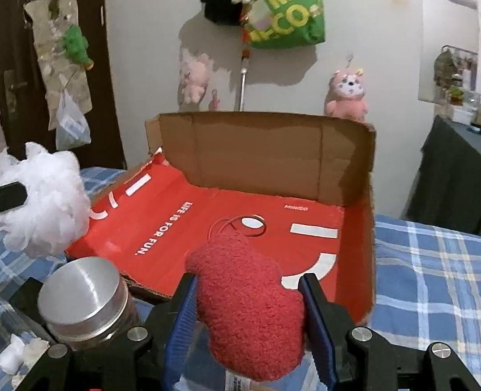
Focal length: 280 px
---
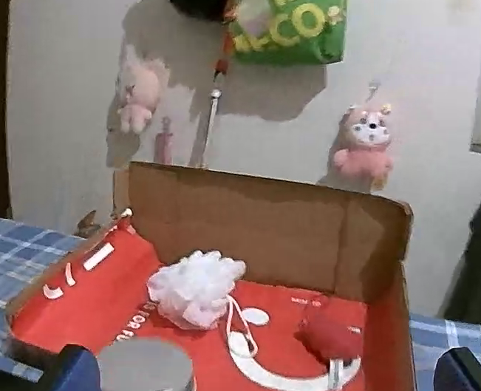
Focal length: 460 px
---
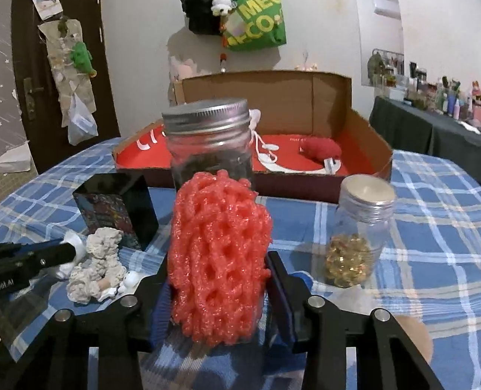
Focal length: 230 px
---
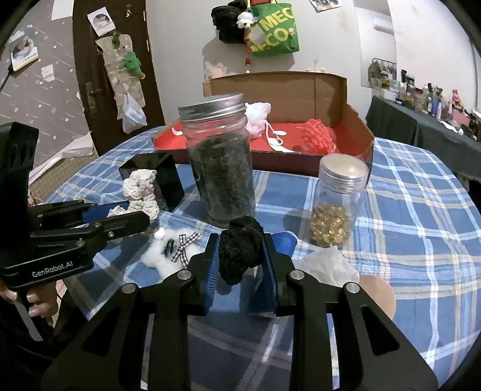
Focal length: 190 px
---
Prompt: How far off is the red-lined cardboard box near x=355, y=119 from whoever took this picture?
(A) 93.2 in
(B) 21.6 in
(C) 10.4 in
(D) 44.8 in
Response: C

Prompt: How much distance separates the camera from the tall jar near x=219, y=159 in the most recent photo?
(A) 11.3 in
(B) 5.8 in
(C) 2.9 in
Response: B

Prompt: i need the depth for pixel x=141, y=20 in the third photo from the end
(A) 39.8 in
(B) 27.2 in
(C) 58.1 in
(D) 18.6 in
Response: C

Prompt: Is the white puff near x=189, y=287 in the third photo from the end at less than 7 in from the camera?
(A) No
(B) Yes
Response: A

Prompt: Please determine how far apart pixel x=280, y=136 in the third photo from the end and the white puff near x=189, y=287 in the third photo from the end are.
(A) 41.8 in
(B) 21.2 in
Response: A

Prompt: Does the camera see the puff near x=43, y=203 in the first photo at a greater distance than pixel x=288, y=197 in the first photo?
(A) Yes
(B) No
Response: B

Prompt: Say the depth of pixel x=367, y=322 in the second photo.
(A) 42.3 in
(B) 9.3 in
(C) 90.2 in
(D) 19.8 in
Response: D

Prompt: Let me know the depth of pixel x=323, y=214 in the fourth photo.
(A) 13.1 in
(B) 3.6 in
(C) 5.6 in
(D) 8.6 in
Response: C

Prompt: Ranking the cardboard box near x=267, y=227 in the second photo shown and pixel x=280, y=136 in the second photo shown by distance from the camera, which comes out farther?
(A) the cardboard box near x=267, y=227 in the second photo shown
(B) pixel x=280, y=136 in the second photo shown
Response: B

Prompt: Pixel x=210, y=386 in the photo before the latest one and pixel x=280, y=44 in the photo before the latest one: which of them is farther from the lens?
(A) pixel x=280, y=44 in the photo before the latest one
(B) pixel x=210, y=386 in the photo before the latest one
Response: A

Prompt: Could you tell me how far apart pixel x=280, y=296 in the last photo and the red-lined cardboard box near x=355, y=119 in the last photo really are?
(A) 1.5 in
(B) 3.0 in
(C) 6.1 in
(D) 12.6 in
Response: D

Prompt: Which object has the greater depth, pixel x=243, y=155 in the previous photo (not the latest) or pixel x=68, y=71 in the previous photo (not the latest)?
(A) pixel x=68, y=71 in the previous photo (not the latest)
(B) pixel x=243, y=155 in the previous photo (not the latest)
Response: A

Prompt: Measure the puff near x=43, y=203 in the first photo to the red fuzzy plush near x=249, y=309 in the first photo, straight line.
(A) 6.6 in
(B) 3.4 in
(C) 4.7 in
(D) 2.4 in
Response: A

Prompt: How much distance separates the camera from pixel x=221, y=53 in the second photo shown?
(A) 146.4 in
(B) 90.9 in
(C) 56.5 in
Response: C

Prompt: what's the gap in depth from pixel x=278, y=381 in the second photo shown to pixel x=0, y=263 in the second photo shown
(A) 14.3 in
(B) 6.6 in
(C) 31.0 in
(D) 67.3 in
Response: B

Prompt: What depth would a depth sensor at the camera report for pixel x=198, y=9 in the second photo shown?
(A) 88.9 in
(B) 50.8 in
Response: B

